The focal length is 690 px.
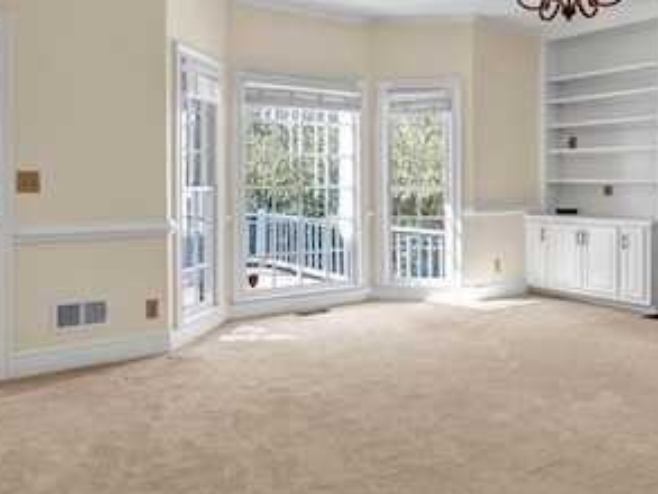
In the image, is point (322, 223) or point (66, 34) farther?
point (322, 223)

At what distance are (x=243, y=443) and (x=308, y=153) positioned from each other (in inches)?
135

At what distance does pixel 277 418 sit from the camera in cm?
334

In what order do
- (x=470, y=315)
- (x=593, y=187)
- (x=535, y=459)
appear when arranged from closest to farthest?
(x=535, y=459) → (x=470, y=315) → (x=593, y=187)

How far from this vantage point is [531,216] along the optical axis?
672 centimetres

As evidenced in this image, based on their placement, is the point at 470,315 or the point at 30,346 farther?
the point at 470,315

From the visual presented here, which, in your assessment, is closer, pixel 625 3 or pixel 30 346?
pixel 30 346

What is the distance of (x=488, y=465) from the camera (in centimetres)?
282

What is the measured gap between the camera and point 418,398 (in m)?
3.65

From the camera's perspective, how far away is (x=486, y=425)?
10.7ft

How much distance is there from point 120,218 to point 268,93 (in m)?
1.95

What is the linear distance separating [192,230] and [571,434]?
2.96 meters

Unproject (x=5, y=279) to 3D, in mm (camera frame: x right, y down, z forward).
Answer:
(-1809, 174, 3840)

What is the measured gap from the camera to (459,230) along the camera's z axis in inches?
253

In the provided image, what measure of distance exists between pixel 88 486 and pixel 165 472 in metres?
0.28

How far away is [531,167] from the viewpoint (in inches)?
271

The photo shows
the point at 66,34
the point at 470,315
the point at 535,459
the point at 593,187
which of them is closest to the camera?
the point at 535,459

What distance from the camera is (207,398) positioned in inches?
143

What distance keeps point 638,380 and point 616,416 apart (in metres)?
0.70

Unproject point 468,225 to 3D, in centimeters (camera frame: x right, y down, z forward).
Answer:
(129, -21, 647)

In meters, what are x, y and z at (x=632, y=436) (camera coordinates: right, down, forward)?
(1.32, 0.82, 3.15)

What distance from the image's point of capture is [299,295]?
19.6 feet

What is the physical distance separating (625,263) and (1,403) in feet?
16.0
